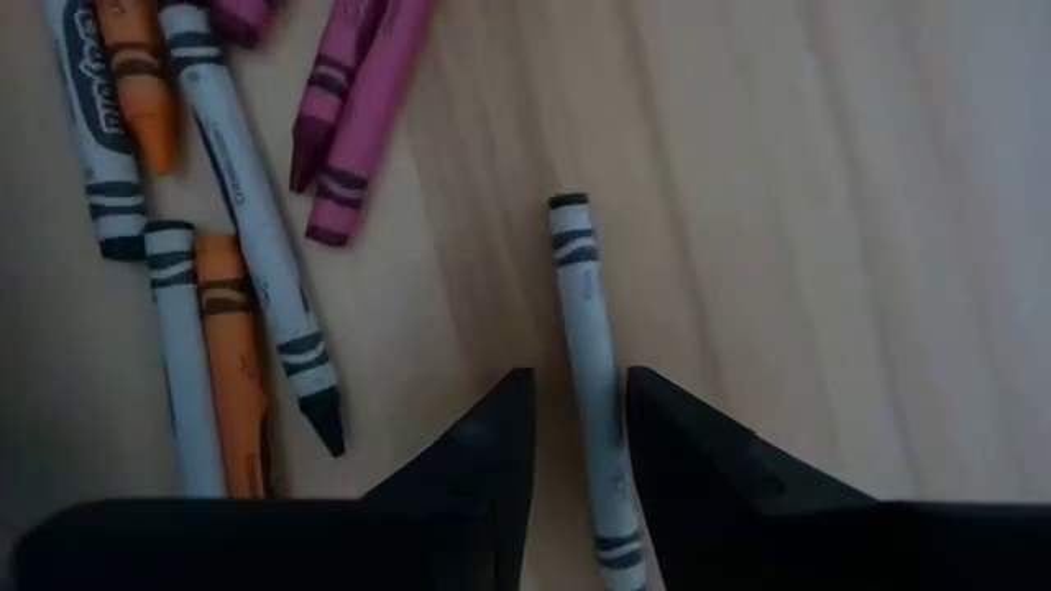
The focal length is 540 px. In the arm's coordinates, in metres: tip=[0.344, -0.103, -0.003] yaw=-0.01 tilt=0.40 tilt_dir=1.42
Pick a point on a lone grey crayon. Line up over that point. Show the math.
Lone grey crayon: at (578, 312)
Going straight down, the gripper lands at: (582, 388)
Gap right in the picture ≈ -0.001 m
Gap up in the picture ≈ 0.015 m
Picture right, in the arm's axes = (cos(yaw), sin(yaw)) = (cos(-0.01), sin(-0.01)) = (1.000, -0.010)
Picture up, in the arm's axes = (-sin(yaw), cos(yaw)) = (0.010, 1.000)
Move = gap right × picture right + gap up × picture up = -0.001 × (1.000, -0.010) + 0.015 × (0.010, 1.000) = (-0.001, 0.015) m
New position = tip + move = (0.344, -0.103) + (-0.001, 0.015) = (0.343, -0.088) m
Length of the move = √((-0.001)² + 0.015²) = 0.015 m
Lined up already (within 0.02 m)? 0.015 < 0.02, so yes
